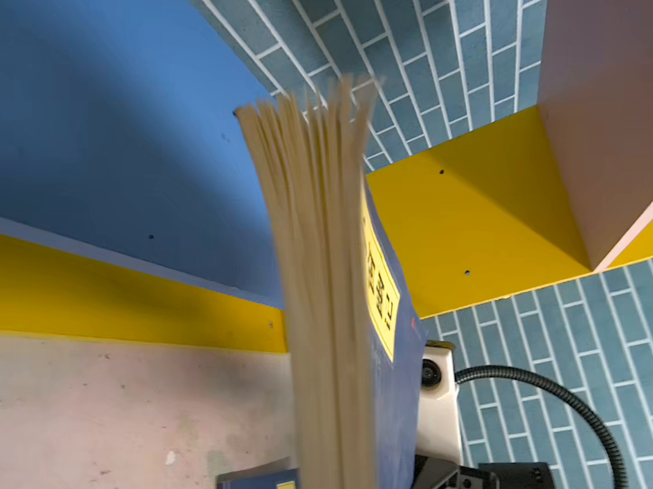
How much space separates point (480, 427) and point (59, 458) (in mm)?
731

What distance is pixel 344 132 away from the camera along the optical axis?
0.09m

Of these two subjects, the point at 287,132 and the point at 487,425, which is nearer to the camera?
the point at 287,132

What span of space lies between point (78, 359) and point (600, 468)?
828mm

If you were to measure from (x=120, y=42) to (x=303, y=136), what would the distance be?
0.18 m

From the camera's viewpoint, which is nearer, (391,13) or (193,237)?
(193,237)

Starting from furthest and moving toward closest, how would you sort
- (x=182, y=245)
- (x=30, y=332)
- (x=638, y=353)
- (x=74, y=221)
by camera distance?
(x=638, y=353) → (x=30, y=332) → (x=182, y=245) → (x=74, y=221)

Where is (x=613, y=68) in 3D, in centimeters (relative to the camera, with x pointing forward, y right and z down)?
(25.2, 18.5, -10.4)

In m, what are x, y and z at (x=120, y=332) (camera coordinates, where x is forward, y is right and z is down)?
(0.321, -0.165, 0.069)

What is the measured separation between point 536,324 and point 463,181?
42.8cm

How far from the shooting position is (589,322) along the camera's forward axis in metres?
0.70

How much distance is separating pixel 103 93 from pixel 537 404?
812mm

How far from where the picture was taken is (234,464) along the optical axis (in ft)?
1.30

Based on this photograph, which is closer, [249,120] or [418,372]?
[249,120]

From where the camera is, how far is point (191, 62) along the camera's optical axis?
0.925 ft

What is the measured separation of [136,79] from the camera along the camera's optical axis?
0.23m

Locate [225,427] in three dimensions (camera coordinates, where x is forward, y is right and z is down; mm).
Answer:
(401, -106, 182)

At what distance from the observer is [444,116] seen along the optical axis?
711 mm

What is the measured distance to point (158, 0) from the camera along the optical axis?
0.881ft

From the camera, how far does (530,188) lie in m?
0.44

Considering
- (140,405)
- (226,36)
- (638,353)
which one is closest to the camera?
(140,405)

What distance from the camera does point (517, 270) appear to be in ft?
1.40

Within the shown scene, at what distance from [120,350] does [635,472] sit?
2.735 ft
